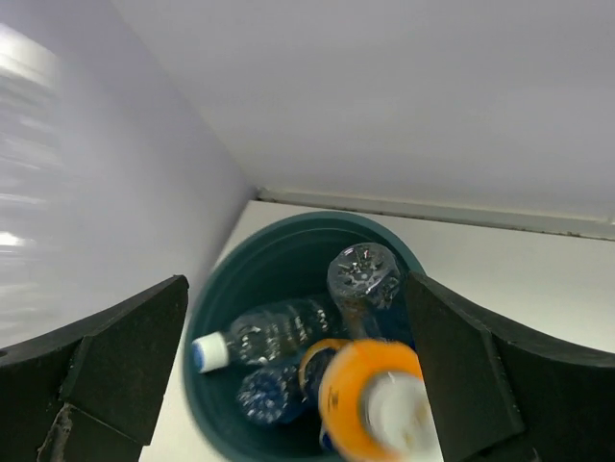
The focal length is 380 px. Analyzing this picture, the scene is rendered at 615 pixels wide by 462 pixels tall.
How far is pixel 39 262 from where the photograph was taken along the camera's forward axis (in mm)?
501

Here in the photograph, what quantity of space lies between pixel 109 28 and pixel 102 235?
29.9 cm

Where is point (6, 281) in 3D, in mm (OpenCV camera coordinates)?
(-382, 60, 473)

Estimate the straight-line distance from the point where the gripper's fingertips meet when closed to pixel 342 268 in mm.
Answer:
177

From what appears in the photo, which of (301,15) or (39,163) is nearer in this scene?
(301,15)

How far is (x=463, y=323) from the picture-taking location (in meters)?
0.095

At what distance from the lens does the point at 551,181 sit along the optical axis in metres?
0.494

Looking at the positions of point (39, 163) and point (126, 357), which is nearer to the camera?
point (126, 357)

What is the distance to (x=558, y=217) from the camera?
21.18 inches

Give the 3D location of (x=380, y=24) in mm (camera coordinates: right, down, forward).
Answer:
(76, -224, 404)

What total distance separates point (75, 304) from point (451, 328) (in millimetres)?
589

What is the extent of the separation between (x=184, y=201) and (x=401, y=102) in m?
0.416

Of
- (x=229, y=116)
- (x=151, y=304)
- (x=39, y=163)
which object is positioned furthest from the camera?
(x=229, y=116)

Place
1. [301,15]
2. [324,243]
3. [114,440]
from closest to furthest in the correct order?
[114,440], [324,243], [301,15]

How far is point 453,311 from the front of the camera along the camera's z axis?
0.102 m

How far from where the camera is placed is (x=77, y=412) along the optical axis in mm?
79

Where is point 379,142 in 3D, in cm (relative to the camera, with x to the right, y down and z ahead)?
(10.3, -13.4, 56.1)

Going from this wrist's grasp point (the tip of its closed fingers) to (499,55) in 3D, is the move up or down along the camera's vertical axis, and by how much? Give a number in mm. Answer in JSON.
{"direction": "up", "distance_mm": 200}

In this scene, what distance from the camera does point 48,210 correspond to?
502 mm

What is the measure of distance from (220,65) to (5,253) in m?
0.377

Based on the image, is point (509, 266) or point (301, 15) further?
point (509, 266)

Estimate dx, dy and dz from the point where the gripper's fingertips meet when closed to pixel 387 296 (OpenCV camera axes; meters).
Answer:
(0.068, 0.032, 0.157)

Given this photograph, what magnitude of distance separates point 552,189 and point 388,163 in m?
0.226

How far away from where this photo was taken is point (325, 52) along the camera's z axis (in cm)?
46.2

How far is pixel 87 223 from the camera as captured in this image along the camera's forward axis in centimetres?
54.8

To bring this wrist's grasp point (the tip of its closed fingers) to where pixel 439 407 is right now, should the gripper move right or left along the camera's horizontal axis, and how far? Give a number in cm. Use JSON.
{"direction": "right", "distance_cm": 4.5}

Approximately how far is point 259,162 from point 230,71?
21.1cm
